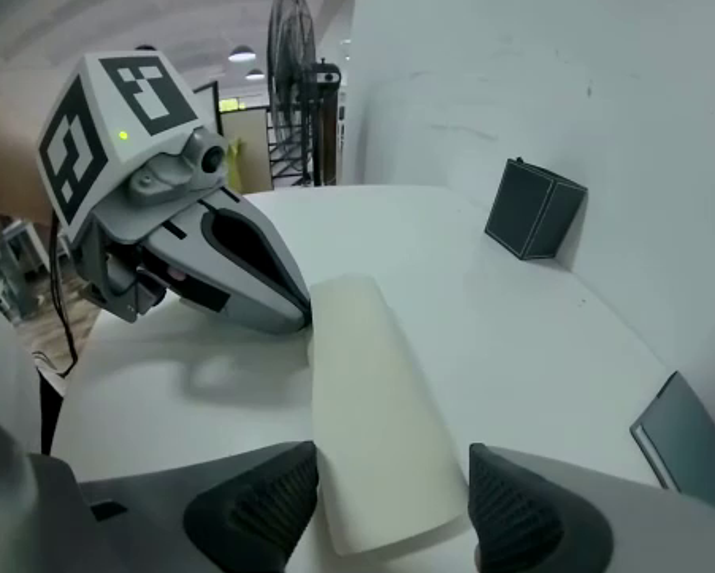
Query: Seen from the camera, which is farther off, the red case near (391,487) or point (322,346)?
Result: This image doesn't seem to have a red case in it.
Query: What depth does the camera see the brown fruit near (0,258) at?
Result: This image doesn't seem to have a brown fruit in it.
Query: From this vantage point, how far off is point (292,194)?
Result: 488mm
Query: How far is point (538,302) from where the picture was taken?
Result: 234mm
